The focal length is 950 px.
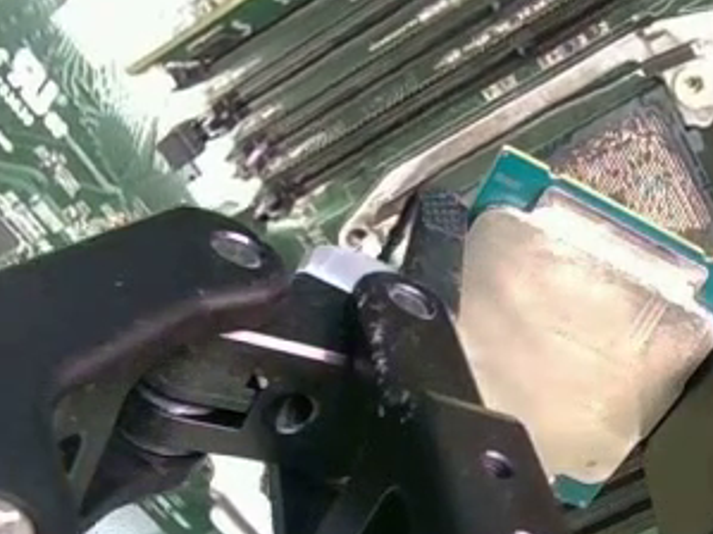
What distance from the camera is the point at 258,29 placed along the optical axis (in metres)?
0.200

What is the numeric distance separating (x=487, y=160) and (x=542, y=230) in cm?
7.9

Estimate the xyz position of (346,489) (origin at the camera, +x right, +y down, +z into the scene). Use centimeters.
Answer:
(-0.1, 2.3, 9.9)

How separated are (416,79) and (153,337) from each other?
0.128 m

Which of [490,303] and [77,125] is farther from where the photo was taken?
[77,125]

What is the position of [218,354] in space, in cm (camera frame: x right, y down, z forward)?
(-1.4, 0.9, 10.1)

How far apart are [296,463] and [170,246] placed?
0.028 metres

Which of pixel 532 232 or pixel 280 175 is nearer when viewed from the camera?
pixel 532 232

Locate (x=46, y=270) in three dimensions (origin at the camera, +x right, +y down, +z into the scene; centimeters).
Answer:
(-2.8, 0.1, 9.1)

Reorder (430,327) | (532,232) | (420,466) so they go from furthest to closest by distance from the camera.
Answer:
(532,232) → (430,327) → (420,466)

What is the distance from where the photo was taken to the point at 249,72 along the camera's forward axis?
209 mm

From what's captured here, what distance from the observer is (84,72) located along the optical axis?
21.8cm

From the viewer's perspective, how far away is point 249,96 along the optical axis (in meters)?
0.211

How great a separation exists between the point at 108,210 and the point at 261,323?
13.5cm

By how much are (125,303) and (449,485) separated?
0.114 ft

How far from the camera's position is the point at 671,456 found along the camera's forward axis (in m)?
0.138

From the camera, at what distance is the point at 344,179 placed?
219mm

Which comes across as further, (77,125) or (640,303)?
(77,125)

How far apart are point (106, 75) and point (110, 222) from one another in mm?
34

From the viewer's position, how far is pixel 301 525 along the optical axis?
0.341 feet

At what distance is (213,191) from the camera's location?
0.206 metres

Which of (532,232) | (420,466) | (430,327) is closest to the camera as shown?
(420,466)

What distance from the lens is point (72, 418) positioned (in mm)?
83
